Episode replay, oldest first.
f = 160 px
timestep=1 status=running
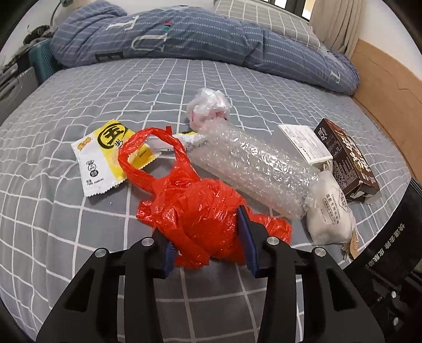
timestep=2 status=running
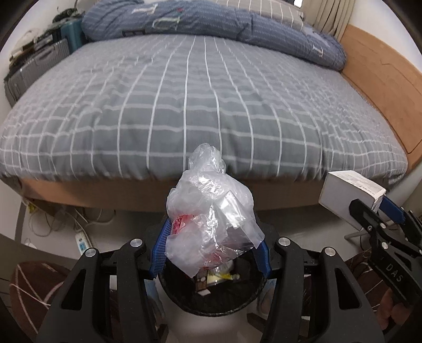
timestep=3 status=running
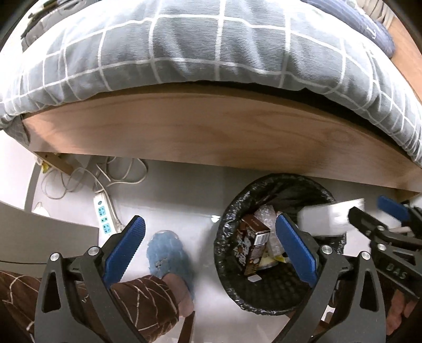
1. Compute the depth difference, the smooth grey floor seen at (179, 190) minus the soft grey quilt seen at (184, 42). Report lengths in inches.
17.7 inches
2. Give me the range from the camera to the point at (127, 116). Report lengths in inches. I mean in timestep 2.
7.8 inches
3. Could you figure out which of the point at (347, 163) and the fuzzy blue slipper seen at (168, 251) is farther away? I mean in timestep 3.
the fuzzy blue slipper seen at (168, 251)
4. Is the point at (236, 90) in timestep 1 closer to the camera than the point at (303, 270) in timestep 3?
no
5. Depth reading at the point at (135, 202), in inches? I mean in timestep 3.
20.3 inches
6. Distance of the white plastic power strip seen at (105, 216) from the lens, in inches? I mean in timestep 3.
18.3 inches
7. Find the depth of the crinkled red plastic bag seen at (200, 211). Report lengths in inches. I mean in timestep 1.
3.6 inches
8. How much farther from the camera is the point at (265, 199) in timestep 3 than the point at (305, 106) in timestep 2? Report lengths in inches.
2.9 inches
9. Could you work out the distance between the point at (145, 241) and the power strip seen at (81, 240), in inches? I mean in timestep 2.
27.9 inches
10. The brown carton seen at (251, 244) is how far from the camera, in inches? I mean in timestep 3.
13.7 inches
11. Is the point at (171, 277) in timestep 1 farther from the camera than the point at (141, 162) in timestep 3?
no
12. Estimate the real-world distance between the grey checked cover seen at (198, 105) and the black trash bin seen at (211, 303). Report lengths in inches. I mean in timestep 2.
18.5 inches
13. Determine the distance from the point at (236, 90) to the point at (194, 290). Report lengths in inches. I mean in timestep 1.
16.1 inches
